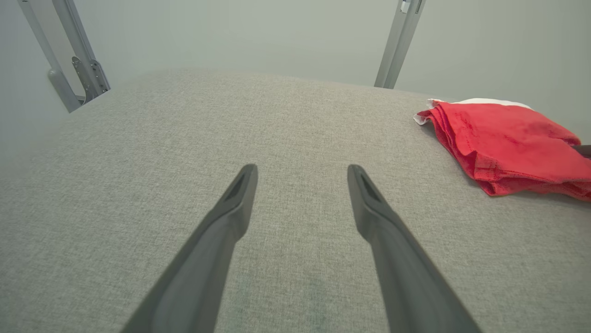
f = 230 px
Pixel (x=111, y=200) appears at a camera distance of 7.0in.
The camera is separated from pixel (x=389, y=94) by 14.2in.
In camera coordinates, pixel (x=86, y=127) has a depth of 9.7in.
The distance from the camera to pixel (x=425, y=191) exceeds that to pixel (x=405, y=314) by 5.9in.
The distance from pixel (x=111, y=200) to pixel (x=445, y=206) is 11.2in.
